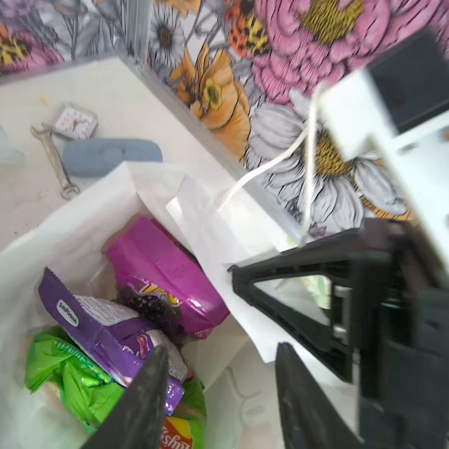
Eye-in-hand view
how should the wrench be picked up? grip it across the middle of its thin metal handle and lift it straight up.
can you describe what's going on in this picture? a black gripper is holding the edge or handle of a white bag with some colourful snack-style packets inside. the bag is on a pale surface, with a small wrench and a couple of other small items lying nearby. behind it there's a bright floral pattern with big blooms.
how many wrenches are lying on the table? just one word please one
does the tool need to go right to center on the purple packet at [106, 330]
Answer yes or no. no
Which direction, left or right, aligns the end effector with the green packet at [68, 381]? left
